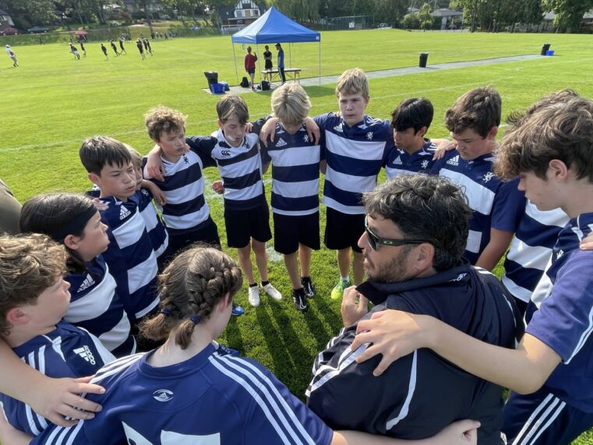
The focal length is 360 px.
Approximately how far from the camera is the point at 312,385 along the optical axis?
4.91 ft

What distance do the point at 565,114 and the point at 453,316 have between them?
3.55ft

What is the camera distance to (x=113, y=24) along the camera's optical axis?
252 ft

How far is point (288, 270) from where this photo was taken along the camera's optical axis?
4.40m

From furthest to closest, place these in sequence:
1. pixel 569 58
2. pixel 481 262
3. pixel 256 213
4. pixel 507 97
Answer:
1. pixel 569 58
2. pixel 507 97
3. pixel 256 213
4. pixel 481 262

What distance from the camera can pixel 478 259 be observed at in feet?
9.17

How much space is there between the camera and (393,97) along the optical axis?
14.1 metres

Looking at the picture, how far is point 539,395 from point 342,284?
2.88 metres

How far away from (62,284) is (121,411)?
73cm

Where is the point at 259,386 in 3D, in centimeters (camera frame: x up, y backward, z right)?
(-64, -136, -14)

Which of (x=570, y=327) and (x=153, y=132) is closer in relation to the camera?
(x=570, y=327)

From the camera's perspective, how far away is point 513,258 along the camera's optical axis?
2648 mm

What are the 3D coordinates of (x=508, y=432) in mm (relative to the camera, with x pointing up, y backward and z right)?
(-1239, -1989, 1253)

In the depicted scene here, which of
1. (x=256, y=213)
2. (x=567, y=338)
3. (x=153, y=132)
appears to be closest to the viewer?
(x=567, y=338)

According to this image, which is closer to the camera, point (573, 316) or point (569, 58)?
point (573, 316)

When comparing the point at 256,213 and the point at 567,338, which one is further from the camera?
the point at 256,213

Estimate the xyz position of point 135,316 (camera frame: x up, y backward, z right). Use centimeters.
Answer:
(-78, -296, -131)

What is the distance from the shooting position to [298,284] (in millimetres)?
4431

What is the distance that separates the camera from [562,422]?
178 centimetres

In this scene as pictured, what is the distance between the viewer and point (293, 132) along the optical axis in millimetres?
3878

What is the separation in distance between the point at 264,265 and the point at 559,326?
11.8ft

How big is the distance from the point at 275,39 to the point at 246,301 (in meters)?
13.0

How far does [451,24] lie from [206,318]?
8795 centimetres
